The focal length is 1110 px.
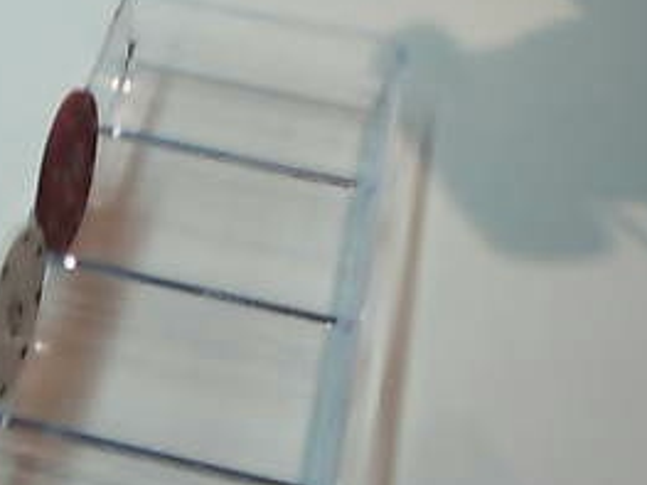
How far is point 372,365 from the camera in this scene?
0.256 meters

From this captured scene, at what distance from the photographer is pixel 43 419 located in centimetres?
23.4

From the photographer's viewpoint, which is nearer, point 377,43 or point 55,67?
point 55,67

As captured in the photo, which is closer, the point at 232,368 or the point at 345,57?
the point at 232,368

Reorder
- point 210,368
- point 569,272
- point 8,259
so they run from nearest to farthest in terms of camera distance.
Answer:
point 8,259
point 210,368
point 569,272

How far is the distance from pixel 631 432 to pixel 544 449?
21mm

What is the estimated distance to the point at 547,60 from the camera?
32.8 centimetres

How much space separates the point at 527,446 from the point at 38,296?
111 millimetres

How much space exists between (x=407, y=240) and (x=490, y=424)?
5.1 cm

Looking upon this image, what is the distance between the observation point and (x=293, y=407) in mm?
246

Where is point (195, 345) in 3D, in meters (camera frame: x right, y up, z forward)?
(-0.029, -0.023, 0.252)

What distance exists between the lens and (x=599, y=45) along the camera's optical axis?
335 millimetres

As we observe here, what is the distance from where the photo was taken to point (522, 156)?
303 mm

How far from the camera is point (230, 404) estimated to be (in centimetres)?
24.4

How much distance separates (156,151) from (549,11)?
0.133 metres

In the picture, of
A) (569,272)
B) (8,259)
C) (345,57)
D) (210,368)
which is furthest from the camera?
(345,57)

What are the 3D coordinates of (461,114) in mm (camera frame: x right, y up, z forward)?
(38, 35, 309)

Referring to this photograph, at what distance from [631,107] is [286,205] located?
0.352ft

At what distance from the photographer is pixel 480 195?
292mm

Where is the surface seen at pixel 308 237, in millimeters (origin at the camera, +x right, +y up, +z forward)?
(-4, 1, 275)

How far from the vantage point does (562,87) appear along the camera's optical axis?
32.2 centimetres

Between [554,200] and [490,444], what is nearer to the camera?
[490,444]

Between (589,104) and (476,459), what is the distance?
120mm
